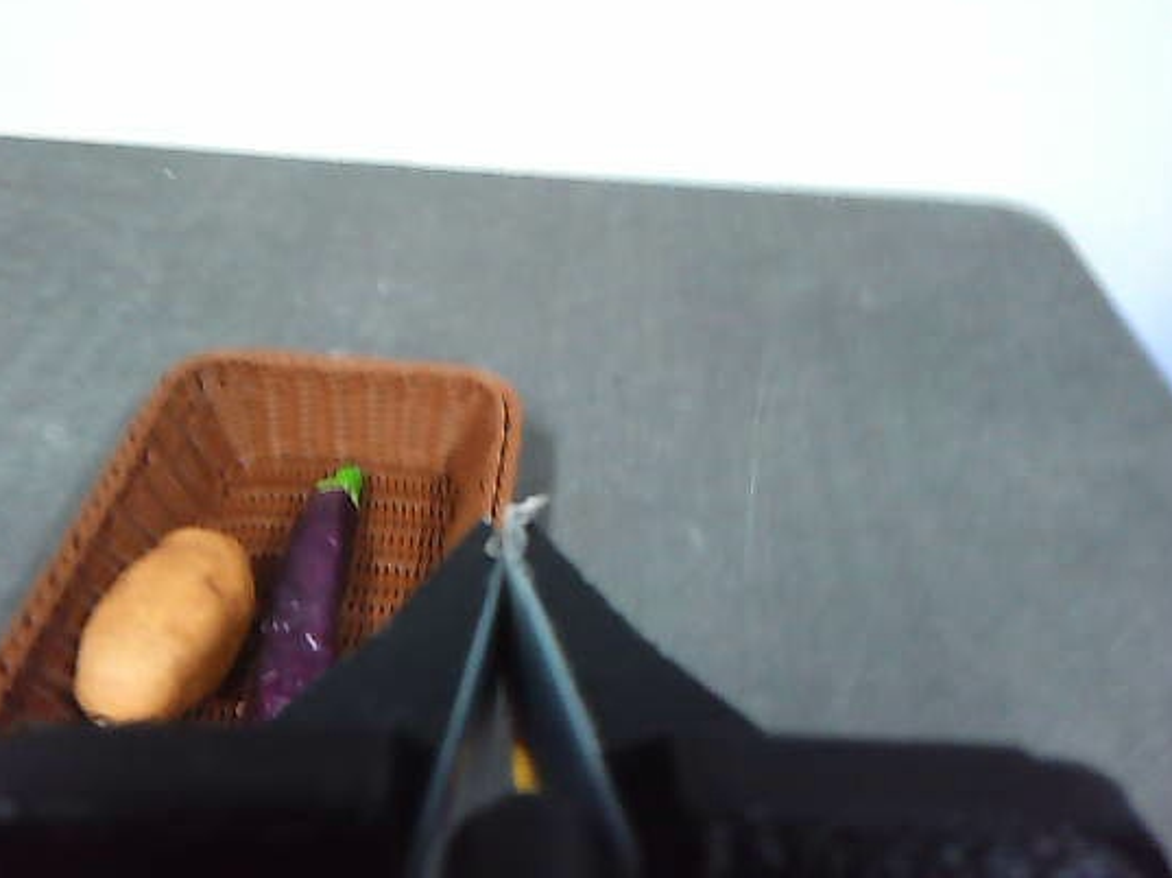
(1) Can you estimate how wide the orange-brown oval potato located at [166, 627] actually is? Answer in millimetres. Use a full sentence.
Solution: A grasp on the orange-brown oval potato located at [166, 627] requires a jaw opening of about 59 millimetres.
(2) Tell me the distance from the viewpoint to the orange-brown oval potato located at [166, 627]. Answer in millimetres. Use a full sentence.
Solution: The estimated depth of the orange-brown oval potato located at [166, 627] from the camera is 392 millimetres.
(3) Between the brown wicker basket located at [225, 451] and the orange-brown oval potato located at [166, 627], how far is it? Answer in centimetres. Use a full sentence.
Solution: A straight line from the orange-brown oval potato located at [166, 627] to the brown wicker basket located at [225, 451] would be 15.8 centimetres long.
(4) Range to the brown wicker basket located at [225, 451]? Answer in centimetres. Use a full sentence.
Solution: The brown wicker basket located at [225, 451] sits 53.8 centimetres from the camera.
